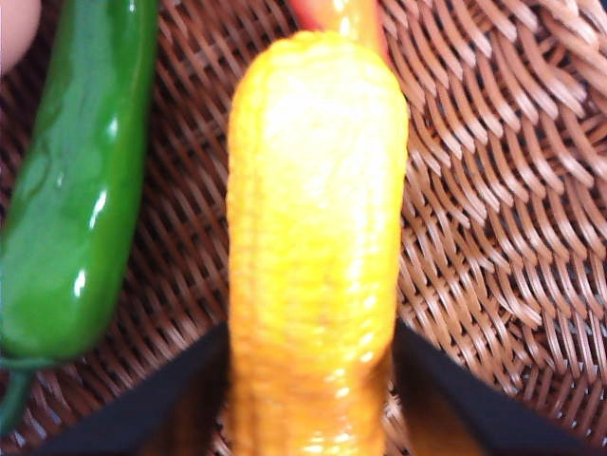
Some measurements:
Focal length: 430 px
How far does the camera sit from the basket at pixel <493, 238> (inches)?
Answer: about 6.1 in
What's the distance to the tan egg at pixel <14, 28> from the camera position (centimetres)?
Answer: about 12.1 cm
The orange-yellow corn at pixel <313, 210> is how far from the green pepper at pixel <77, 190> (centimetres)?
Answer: about 6.8 cm
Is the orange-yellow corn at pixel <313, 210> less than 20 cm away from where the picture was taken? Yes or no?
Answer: yes
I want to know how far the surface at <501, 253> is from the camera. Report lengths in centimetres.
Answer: about 15.6 cm
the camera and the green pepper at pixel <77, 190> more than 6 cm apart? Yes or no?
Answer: yes
